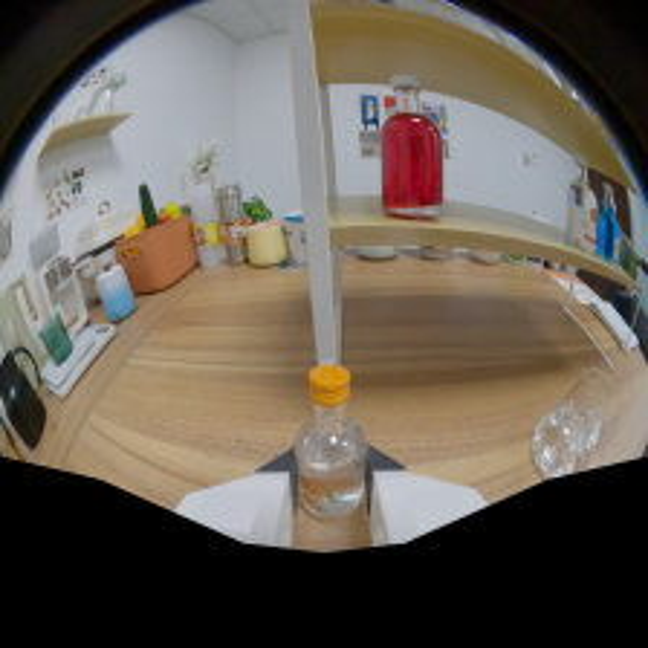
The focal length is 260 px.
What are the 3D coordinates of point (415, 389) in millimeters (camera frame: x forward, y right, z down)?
(230, 88, 62)

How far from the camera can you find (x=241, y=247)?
1.802 feet

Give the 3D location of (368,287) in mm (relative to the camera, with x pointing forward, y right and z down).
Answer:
(421, 76, -64)

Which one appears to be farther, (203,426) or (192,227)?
(192,227)

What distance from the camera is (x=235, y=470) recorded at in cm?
16.8

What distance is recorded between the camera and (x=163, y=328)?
361 mm

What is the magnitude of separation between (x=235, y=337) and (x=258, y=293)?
0.128 meters

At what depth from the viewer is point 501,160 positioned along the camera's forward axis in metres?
1.341

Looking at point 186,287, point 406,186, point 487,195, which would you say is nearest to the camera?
point 406,186

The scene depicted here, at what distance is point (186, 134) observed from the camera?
0.882 m

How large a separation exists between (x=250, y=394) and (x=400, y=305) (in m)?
0.248

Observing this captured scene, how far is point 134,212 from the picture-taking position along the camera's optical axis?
19.91 inches

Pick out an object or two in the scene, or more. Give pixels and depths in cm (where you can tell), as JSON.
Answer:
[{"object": "clear faceted glass", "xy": [562, 438]}, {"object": "orange cap", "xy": [331, 386], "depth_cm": 9.2}, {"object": "orange pot", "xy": [157, 250], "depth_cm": 44.2}, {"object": "wooden counter", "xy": [218, 391], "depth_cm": 24.2}, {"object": "yellow cup", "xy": [264, 244], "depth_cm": 51.7}, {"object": "wooden shelf", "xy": [464, 232], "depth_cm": 11.3}]

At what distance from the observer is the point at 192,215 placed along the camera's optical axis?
51.4 cm

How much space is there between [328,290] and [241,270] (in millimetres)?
464

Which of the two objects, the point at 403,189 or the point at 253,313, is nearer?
the point at 403,189

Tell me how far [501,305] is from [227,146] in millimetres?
1896

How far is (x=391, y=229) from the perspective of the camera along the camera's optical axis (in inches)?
4.59
